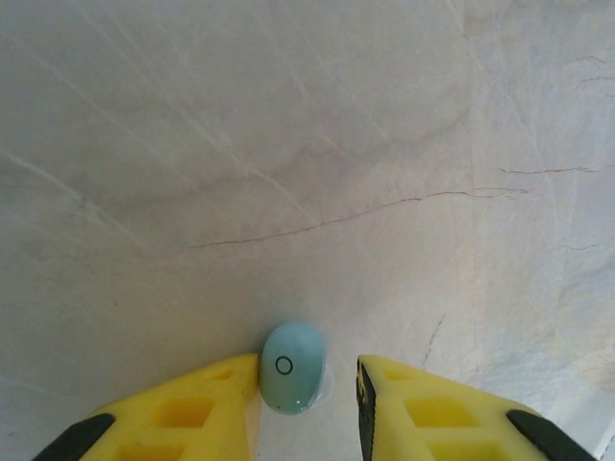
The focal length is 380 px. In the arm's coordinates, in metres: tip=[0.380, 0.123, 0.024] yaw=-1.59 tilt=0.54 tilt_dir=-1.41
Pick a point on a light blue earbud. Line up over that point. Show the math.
Light blue earbud: at (293, 357)
Spot straight below the gripper: (309, 374)
Gap right in the picture ≈ -0.004 m
Gap up in the picture ≈ 0.007 m
Picture right, in the arm's axes = (cos(yaw), sin(yaw)) = (cos(-1.59), sin(-1.59)) = (-0.019, -1.000)
Picture up, in the arm's axes = (-sin(yaw), cos(yaw)) = (1.000, -0.019)
Move = gap right × picture right + gap up × picture up = -0.004 × (-0.019, -1.000) + 0.007 × (1.000, -0.019) = (0.007, 0.004) m
Target = tip + move = (0.380, 0.123) + (0.007, 0.004) = (0.387, 0.127) m
Length of the move = √(0.007² + 0.004²) = 0.008 m
Lined up before the move (within 0.02 m)? 0.008 < 0.02, so yes
